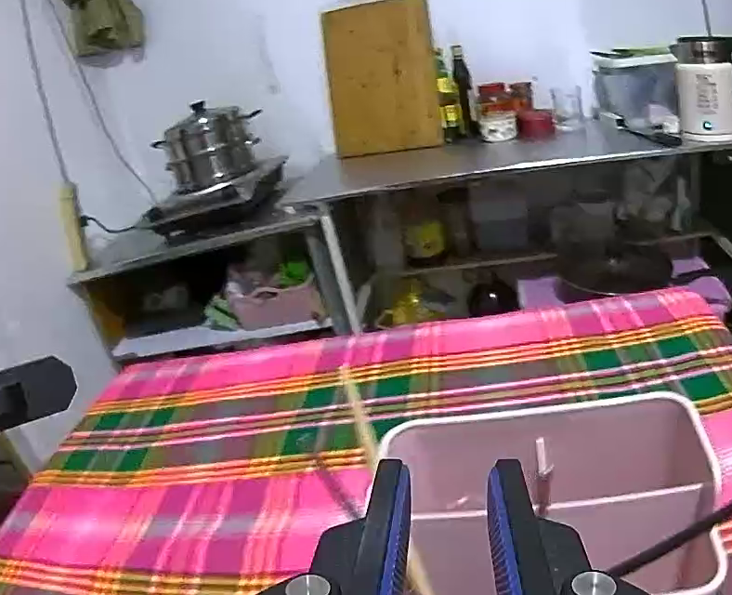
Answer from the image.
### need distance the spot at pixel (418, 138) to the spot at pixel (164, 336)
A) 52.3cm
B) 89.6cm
B) 89.6cm

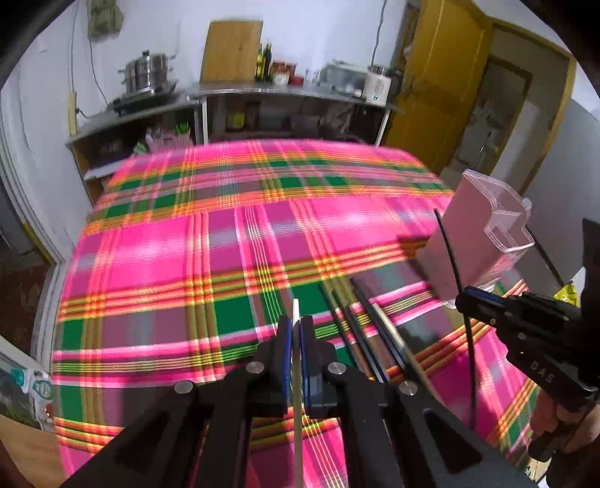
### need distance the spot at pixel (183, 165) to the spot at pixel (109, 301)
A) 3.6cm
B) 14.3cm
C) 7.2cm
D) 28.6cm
D) 28.6cm

